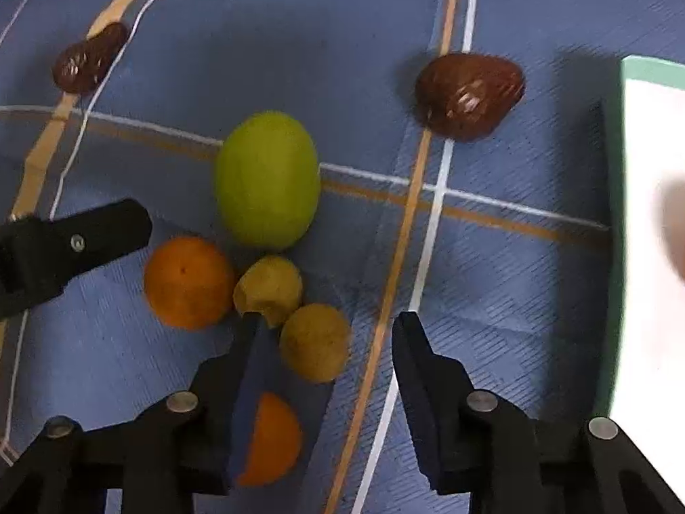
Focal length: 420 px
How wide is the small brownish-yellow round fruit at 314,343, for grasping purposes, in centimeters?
Around 2.3 cm
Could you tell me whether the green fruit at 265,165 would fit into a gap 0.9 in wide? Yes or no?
No
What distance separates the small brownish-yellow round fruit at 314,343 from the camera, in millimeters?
Around 128 mm
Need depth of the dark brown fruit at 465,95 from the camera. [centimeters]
Around 13.2 cm
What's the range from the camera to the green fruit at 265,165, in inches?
Around 5.3 in
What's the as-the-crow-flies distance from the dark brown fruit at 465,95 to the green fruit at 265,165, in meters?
Around 0.072 m
